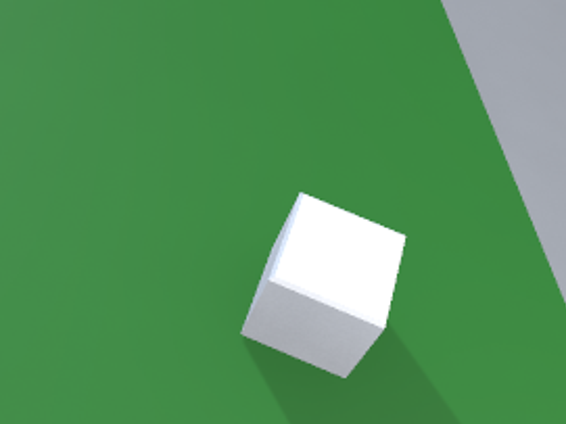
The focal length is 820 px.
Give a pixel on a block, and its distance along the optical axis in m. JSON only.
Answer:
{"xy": [326, 287], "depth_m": 0.178}

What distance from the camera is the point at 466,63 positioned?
28.3cm

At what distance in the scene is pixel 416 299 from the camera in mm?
217

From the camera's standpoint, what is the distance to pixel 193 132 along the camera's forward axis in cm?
23.0

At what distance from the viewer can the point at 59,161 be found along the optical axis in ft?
0.69

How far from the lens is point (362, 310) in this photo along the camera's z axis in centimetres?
17.8

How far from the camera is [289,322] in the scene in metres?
0.19

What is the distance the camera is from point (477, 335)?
21.6 cm
